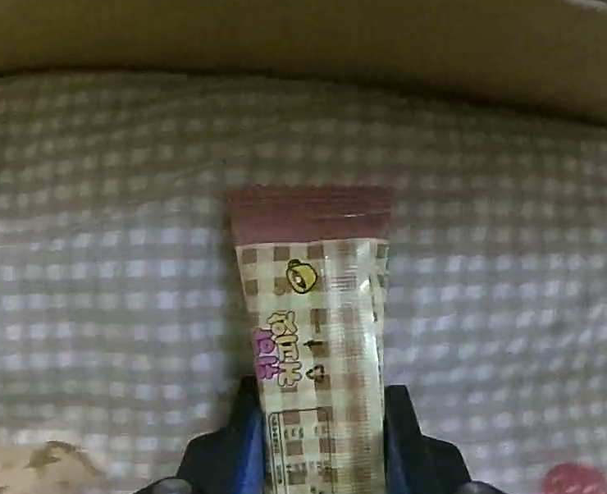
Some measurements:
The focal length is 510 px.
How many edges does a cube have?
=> Twelve edges
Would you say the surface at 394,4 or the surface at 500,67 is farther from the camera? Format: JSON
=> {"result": "surface at 500,67"}
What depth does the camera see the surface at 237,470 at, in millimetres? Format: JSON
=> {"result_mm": 84}
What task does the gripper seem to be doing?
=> It seems to be picking up or setting down a slim packet.
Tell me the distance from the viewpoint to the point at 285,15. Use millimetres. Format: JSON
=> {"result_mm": 80}
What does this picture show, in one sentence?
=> A slim packet with a brown-and-cream checked pattern and a reddish-brown top sits between dark gripper fingers, above a checked cloth.
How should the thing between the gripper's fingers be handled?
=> Grip it gently by its sides so the thin wrapper doesn't get crushed or torn.
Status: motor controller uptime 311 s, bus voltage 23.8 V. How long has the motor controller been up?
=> The motor controller has been up for 311 s.
